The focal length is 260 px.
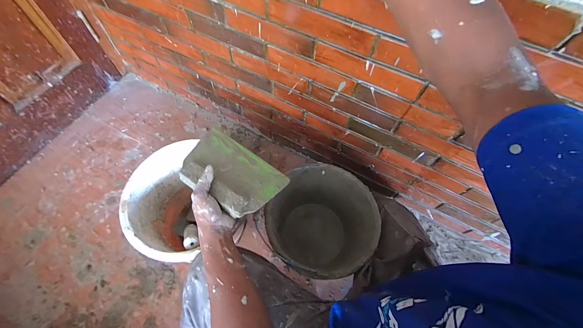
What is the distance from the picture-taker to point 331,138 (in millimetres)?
807

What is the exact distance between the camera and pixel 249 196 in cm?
49.4

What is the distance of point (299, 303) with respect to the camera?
1.601ft

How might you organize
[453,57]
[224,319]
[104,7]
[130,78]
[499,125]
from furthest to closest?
[130,78]
[104,7]
[224,319]
[453,57]
[499,125]

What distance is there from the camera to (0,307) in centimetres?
69.1

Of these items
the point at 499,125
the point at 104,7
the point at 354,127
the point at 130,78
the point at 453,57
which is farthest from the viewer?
the point at 130,78

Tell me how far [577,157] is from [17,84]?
1211mm

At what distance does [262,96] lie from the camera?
0.81m

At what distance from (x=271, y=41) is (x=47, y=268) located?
35.21 inches

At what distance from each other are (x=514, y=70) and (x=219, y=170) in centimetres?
45.3

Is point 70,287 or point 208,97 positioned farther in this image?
point 208,97

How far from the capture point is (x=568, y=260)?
0.18 metres

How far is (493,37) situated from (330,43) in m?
0.35

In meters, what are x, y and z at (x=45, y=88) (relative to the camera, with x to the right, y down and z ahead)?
(-0.806, -0.245, 0.847)

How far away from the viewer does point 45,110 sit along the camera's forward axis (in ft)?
2.85

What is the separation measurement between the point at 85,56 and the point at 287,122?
0.76m

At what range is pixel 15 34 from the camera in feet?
2.40

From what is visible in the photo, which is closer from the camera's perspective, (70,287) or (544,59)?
(544,59)

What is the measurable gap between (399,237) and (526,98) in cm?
48.8

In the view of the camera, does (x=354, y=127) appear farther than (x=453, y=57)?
Yes

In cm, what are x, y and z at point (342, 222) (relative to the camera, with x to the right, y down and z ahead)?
(16.2, 18.3, 81.8)

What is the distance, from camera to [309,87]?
68.4 centimetres

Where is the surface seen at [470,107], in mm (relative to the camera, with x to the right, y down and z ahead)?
(185, -58, 268)
